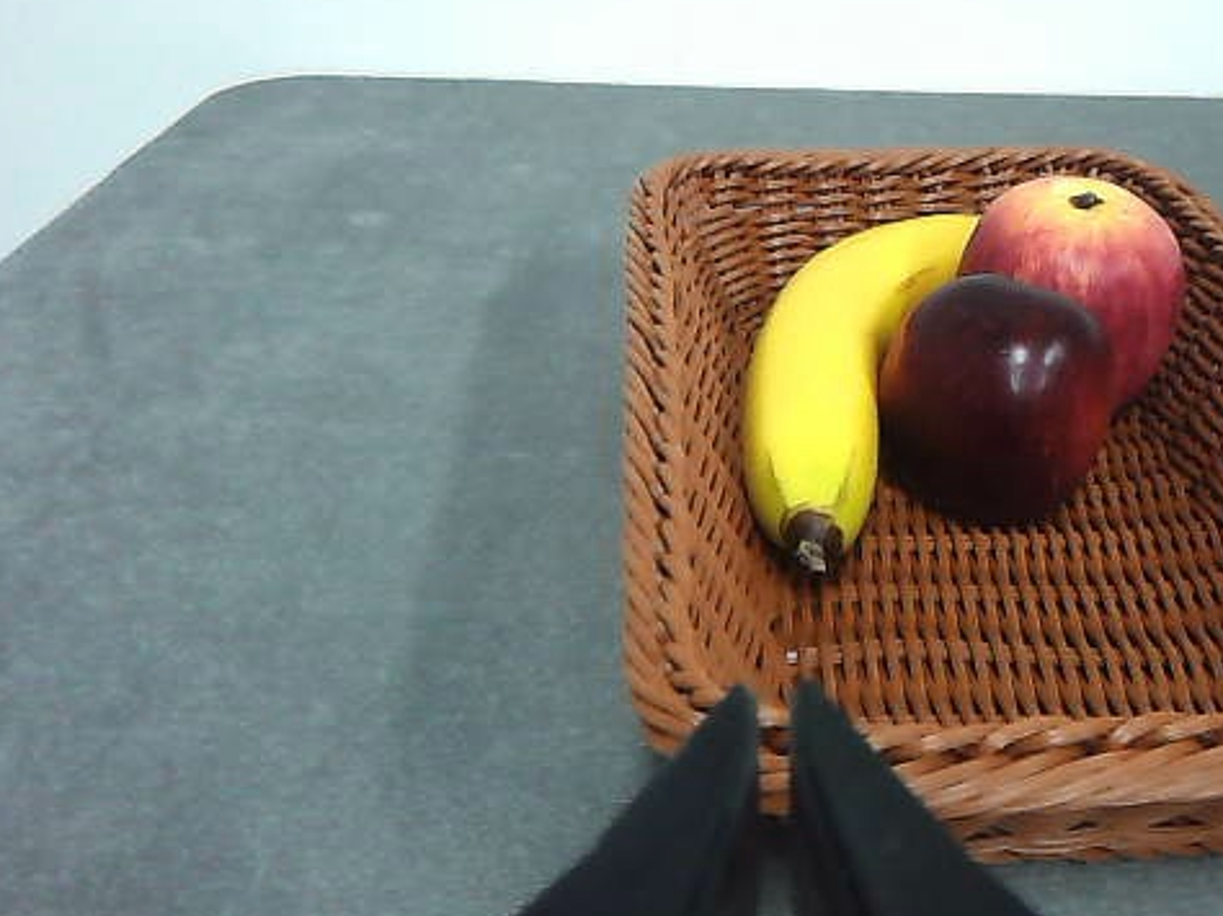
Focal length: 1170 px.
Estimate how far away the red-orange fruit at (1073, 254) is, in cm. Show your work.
Physical size ≈ 6.7 cm
Edge pixels: (1006, 193), (1170, 342)
Size in the image = √((1170 - 1006)² + (342 - 193)²) = 222 px
Depth = focal length × physical size / size in the image = 1170 × 6.7 / 222 = 35.3 cm
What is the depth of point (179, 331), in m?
0.430
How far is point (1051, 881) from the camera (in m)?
0.243
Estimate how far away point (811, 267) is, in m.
0.374
